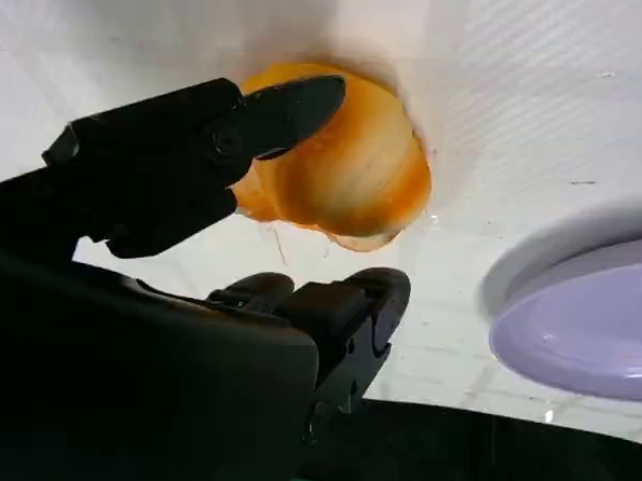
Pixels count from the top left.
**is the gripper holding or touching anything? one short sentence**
It isn't gripping anything, though one finger is over the shiny orange and cream item and may be touching it.

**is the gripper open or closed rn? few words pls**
It's open

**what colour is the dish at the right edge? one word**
Purple

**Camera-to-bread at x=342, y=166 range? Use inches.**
6.4

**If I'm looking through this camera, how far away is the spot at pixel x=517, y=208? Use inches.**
8.1

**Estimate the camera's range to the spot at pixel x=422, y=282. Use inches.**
10.6

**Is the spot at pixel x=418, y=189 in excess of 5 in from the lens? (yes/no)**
Yes.

